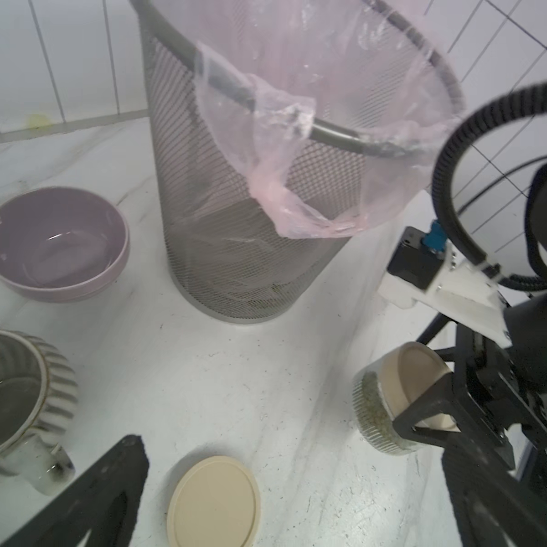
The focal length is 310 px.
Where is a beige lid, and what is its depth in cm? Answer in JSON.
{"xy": [213, 517], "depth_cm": 25.9}
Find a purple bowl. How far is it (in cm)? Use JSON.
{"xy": [54, 238], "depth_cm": 32.6}
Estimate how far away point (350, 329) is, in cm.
42.0
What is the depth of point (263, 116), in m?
0.133
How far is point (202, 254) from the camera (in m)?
0.272
